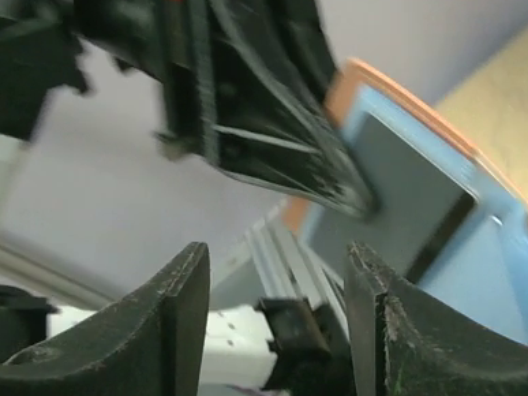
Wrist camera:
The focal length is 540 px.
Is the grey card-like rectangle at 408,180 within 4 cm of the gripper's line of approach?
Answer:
Nope
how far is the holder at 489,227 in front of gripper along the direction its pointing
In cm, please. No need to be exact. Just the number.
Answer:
2
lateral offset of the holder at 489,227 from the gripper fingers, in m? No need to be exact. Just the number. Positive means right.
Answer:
0.07
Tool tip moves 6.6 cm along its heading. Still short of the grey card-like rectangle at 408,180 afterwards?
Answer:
Nope
